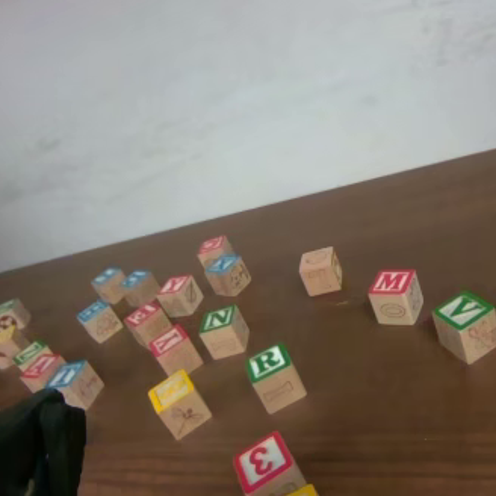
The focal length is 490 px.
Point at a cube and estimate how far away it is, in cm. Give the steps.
Position in the image: (468, 325)
Opposite edges: (450, 300), (486, 353)
Span in the image = √((486 - 450)² + (353 - 300)²) = 64 px
Physical span ≈ 4.0 cm
Depth = focal length · physical span / span in the image = 490 · 4.0 / 64 = 30.6 cm
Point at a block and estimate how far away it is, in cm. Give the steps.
Position in the image: (182, 409)
Opposite edges: (164, 382), (195, 428)
Span in the image = √((195 - 164)² + (428 - 382)²) = 55 px
Physical span ≈ 4.1 cm
Depth = focal length · physical span / span in the image = 490 · 4.1 / 55 = 36.5 cm
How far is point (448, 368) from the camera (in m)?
0.324
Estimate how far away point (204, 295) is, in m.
0.521
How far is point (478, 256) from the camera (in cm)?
41.6
